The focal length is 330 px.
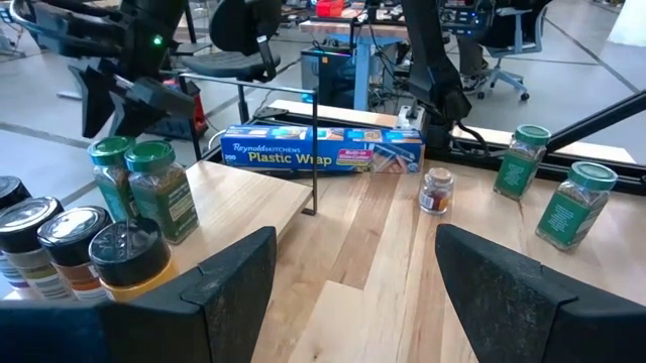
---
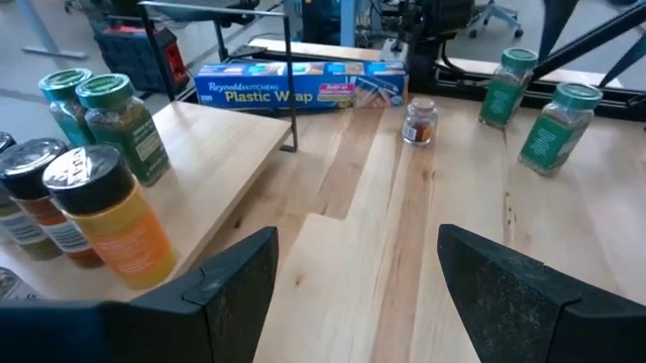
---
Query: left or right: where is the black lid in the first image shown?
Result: Left
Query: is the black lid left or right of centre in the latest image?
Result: Left
